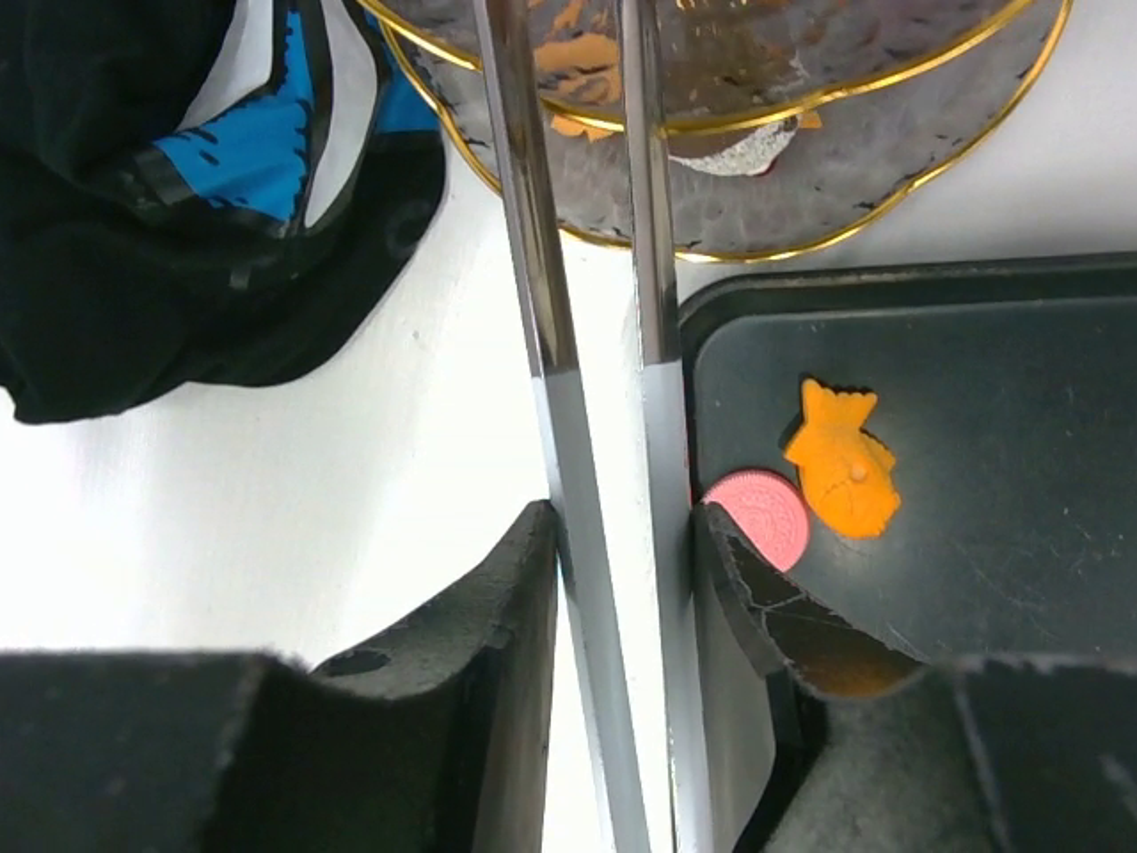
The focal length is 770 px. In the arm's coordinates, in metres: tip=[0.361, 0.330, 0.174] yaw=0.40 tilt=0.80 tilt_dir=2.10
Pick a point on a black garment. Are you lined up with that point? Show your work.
Black garment: pixel (82, 301)
Where the gripper would land if lowered straight down: (684, 431)
Offset right in the image ≈ -0.200 m
Offset up in the image ≈ 0.050 m
Image right, in the arm's axes = (cos(yaw), sin(yaw)) = (cos(0.40), sin(0.40)) = (0.921, 0.389)
Image up, in the arm's axes = (-sin(yaw), cos(yaw)) = (-0.389, 0.921)
Move = offset right · image right + offset up · image up = -0.200 · (0.921, 0.389) + 0.050 · (-0.389, 0.921) = (-0.204, -0.032) m
New position = tip + move = (0.361, 0.330) + (-0.204, -0.032) = (0.157, 0.298) m
Distance to move = √((-0.204)² + (-0.032)²) = 0.206 m
Lined up (within 0.02 m)? 0.206 ≥ 0.02, so no
